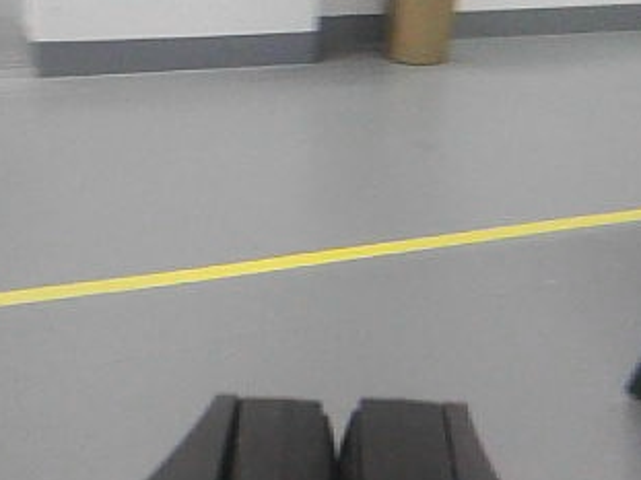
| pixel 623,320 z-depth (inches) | 80.4 |
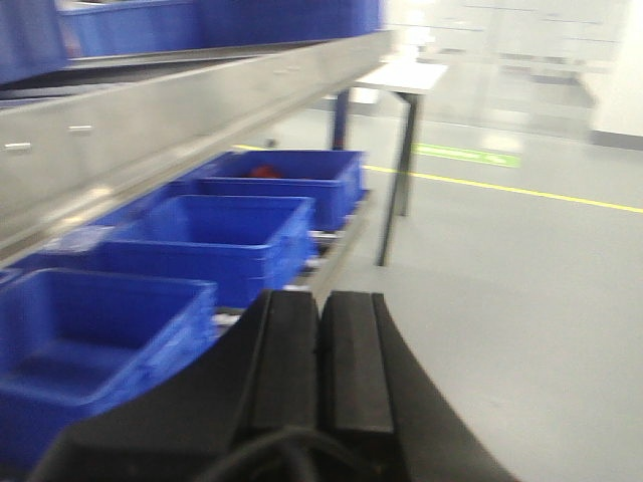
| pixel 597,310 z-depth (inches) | 73.3 |
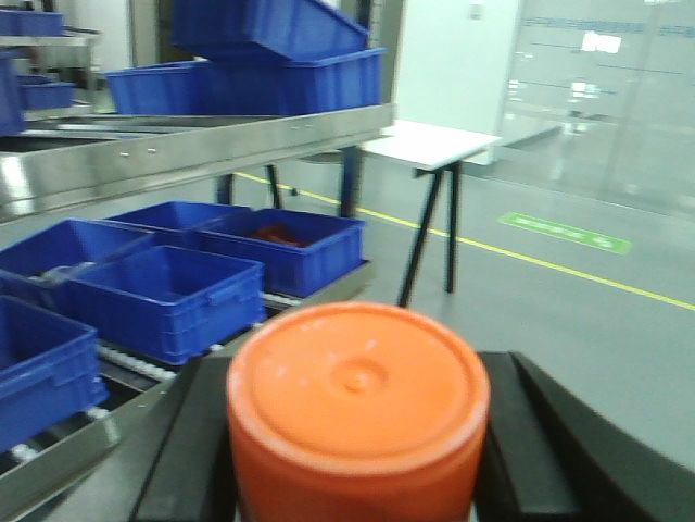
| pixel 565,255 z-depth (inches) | 128.9 |
